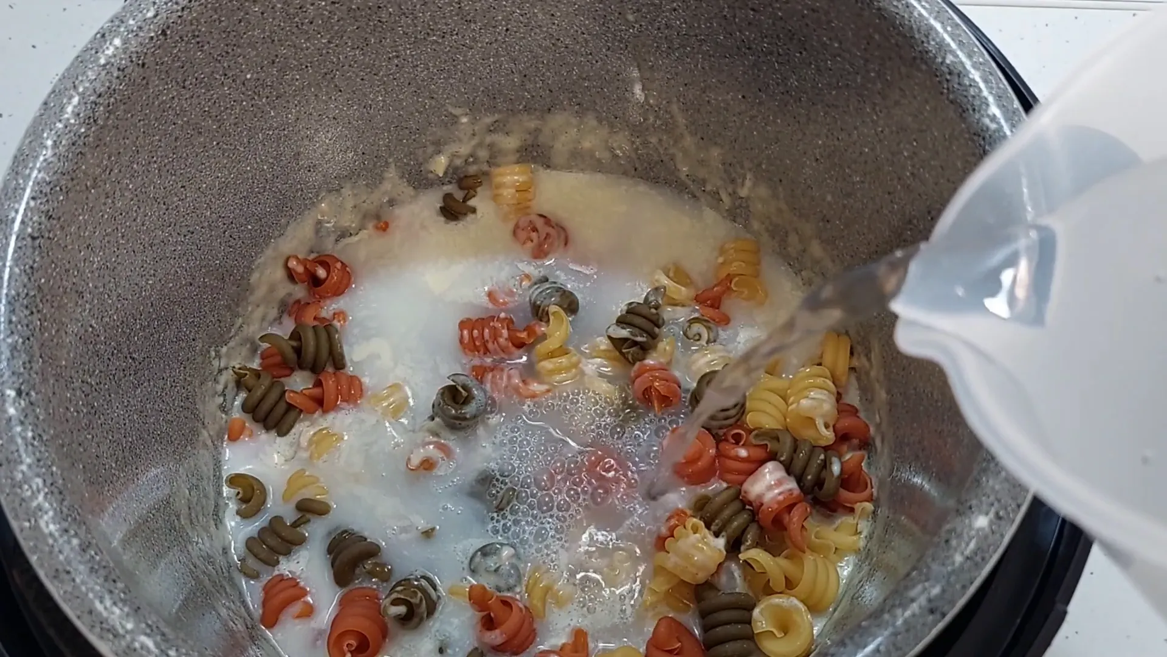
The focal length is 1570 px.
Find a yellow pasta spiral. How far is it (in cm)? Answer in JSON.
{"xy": [794, 577], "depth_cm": 41.2}
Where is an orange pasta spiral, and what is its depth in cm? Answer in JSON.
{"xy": [777, 502], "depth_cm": 41.9}
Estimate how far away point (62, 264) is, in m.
0.383
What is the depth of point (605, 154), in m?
0.493
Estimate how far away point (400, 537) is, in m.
0.445
